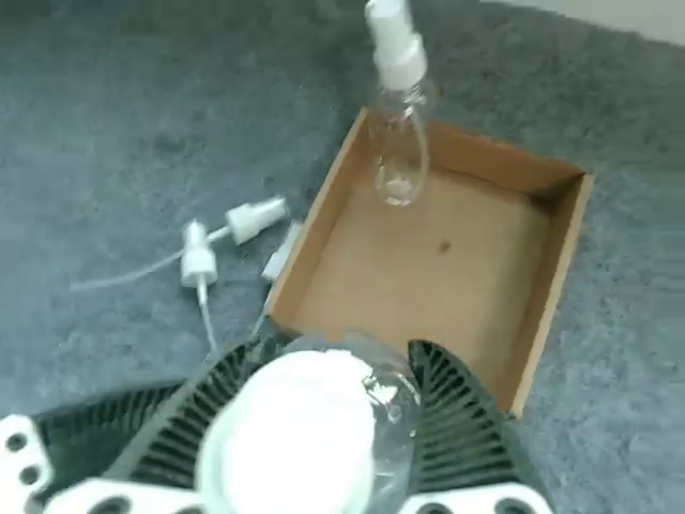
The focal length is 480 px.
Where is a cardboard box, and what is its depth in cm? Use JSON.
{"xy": [460, 270], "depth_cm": 31.6}
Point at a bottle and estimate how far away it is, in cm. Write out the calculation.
Pixel: (405, 102)
Edges: (376, 103), (435, 101)
Size in pixels = sqrt((435 - 376)^2 + (103 - 101)^2) = 59 px
Actual size ≈ 3.2 cm
Distance = focal length * actual size / size in pixels = 480 * 3.2 / 59 = 26.0 cm
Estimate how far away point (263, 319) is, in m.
0.319
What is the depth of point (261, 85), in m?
0.387
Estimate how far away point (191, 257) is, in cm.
32.1
